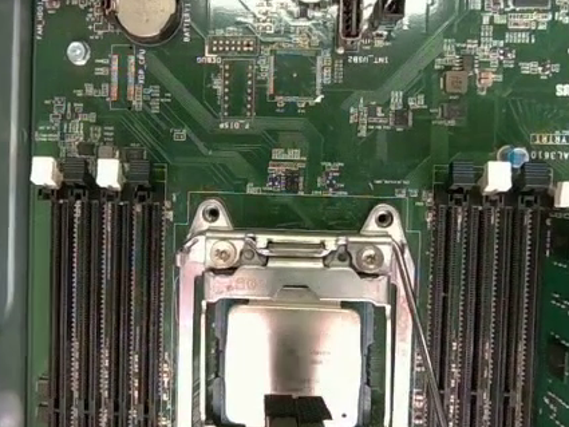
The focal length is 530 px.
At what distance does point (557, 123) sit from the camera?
171mm

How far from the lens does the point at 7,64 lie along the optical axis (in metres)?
0.162

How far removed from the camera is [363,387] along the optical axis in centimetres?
17.2

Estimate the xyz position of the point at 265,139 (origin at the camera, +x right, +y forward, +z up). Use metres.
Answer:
(-0.006, 0.172, 0.024)

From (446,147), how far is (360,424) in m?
0.092

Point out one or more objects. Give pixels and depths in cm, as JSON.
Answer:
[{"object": "coin battery", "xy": [147, 6], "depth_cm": 16.4}, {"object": "green memory stick", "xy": [564, 360], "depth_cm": 15.3}, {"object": "cpu cover", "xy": [218, 305], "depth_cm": 17.2}]

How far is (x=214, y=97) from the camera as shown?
0.171 meters

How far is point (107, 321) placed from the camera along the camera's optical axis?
0.175 m

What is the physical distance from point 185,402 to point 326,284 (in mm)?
62

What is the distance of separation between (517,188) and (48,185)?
0.466 ft

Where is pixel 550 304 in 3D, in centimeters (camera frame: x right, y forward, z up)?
(7.9, 16.3, -2.7)

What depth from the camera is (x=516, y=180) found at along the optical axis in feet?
0.524

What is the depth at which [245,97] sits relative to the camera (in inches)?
6.74

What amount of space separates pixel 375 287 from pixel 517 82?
3.11 inches

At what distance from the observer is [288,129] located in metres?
0.172
